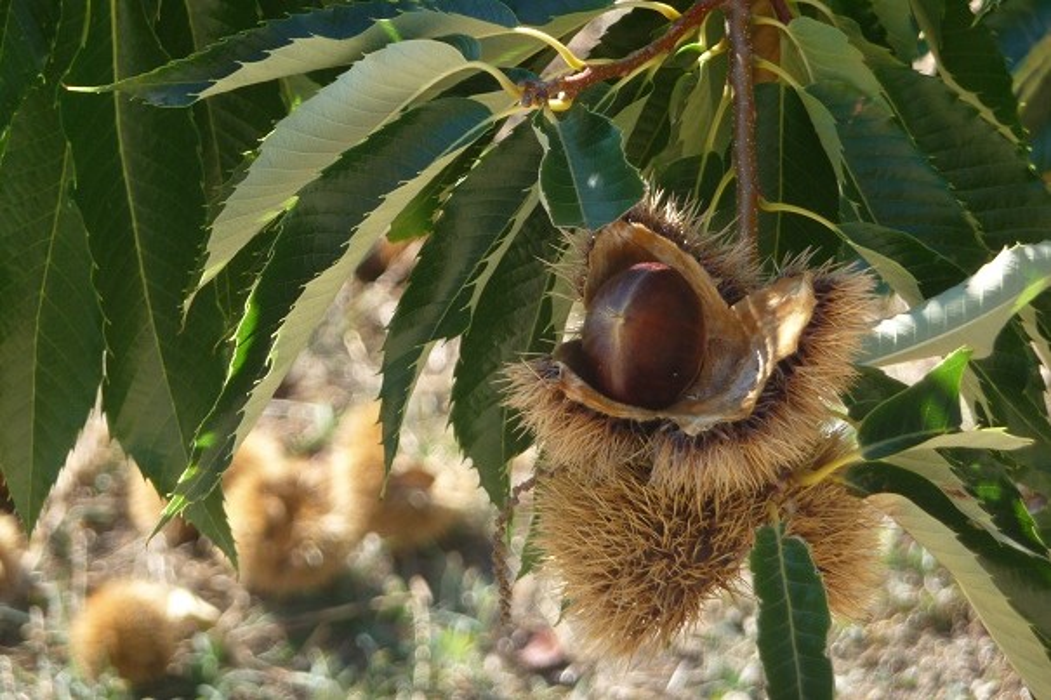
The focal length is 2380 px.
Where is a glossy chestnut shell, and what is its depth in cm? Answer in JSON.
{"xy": [645, 336], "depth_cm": 47.5}
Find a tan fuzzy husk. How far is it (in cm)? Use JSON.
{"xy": [733, 433], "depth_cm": 46.8}
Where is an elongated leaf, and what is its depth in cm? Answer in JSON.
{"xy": [322, 266], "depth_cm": 48.4}
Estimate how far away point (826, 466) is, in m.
0.486
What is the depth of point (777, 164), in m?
0.572
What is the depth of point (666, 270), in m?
0.486
